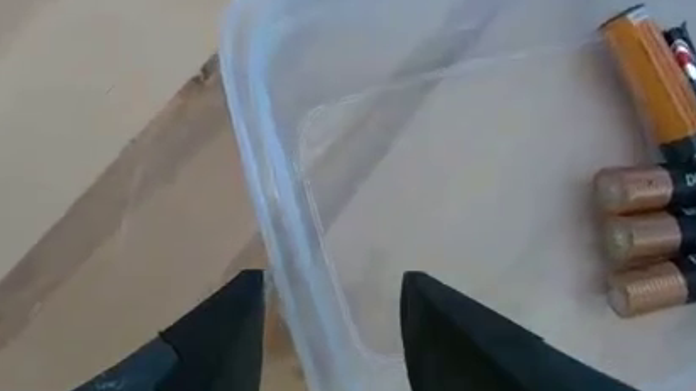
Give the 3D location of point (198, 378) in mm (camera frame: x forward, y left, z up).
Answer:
(62, 18, -21)

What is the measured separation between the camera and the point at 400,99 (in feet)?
0.524

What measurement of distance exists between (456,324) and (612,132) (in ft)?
0.382

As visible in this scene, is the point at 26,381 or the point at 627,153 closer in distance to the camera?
the point at 26,381

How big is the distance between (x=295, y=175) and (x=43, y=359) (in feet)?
0.263

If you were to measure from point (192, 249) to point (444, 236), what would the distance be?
2.73 inches

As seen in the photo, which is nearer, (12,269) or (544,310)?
(12,269)

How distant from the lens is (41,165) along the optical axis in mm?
134

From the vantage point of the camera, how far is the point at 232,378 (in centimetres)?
6.3

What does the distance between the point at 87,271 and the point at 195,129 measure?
47 mm

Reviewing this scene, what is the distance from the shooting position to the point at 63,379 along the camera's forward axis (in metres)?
0.128

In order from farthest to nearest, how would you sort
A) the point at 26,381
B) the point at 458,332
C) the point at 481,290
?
1. the point at 481,290
2. the point at 26,381
3. the point at 458,332

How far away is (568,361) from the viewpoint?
0.071m

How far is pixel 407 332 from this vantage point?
10.7 centimetres

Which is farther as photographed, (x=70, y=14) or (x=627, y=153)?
(x=627, y=153)

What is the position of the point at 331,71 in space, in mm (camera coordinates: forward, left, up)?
(156, 5, 35)

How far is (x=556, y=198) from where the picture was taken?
0.166 meters

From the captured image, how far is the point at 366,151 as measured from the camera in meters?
0.155

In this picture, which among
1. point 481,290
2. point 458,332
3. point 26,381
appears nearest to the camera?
point 458,332

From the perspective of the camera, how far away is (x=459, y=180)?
160 millimetres

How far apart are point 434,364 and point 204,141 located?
0.087 meters

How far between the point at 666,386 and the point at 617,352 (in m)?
0.018

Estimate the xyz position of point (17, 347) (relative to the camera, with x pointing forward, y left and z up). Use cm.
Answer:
(12.7, 8.2, -3.8)
